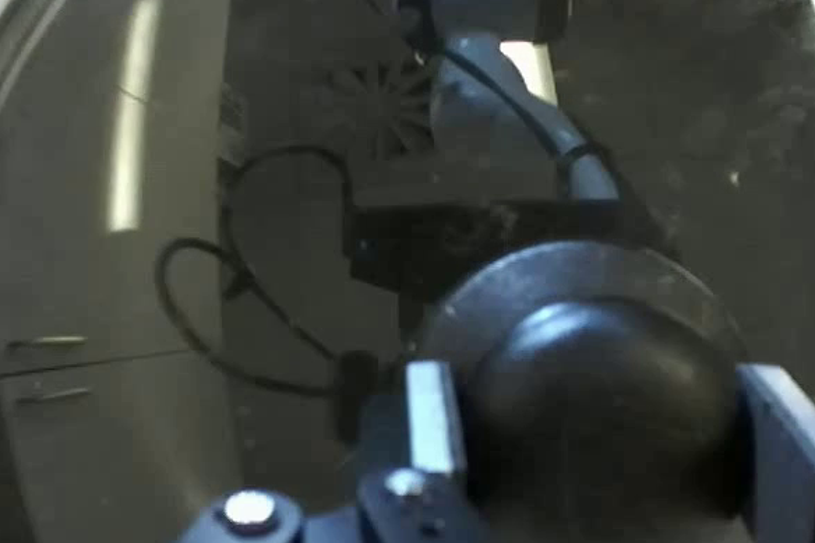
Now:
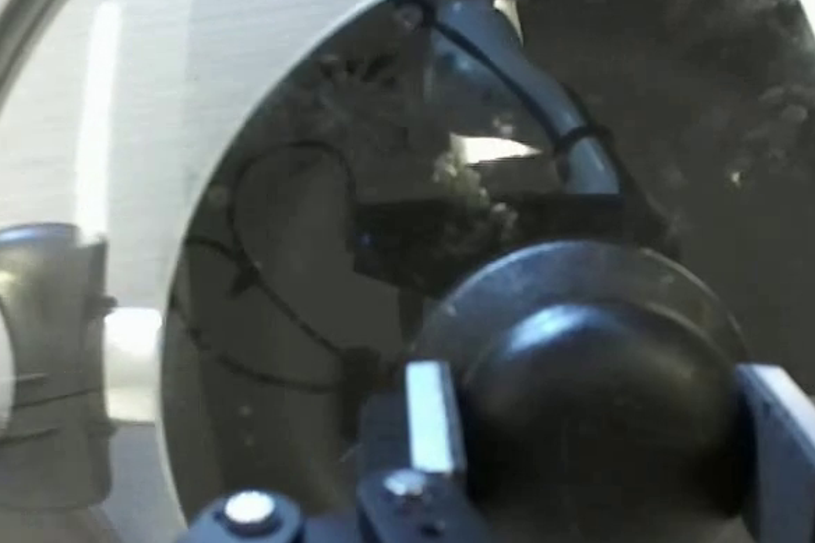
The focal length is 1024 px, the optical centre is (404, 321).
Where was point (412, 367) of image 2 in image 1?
moved
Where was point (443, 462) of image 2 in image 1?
moved
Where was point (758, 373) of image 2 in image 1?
moved
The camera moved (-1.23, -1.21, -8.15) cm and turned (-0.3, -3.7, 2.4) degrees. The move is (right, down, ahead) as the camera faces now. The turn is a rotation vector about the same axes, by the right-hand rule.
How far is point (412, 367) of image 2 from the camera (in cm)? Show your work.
Match in image 1: it moved, so can't triangulate
Estimated depth: about 16.4 cm
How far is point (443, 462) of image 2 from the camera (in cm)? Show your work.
Match in image 1: it moved, so can't triangulate
Estimated depth: about 13.3 cm
